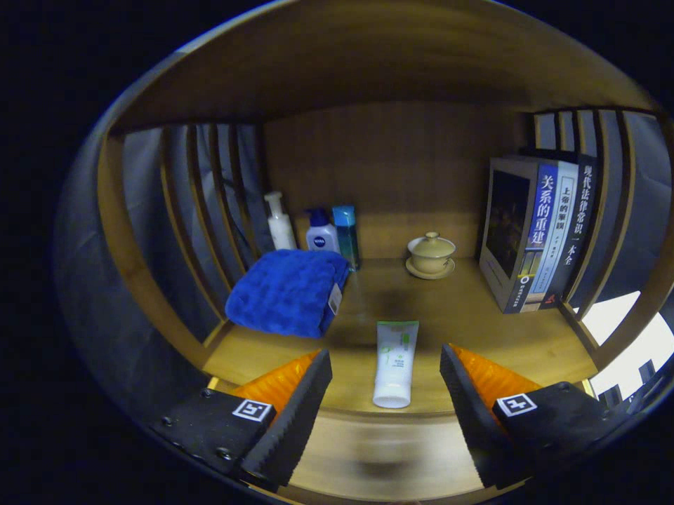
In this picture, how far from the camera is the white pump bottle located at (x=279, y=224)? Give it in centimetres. 48 centimetres or so.
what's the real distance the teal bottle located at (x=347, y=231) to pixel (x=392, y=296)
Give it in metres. My estimate is 0.16 metres.
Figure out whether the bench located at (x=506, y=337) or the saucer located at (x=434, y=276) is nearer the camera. Pretty sure it's the bench.
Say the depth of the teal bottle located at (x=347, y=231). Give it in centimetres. Depth: 43 centimetres.
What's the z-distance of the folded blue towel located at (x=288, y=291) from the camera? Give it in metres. That's 0.34 metres.
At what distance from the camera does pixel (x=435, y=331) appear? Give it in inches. It's roughly 11 inches from the lens.
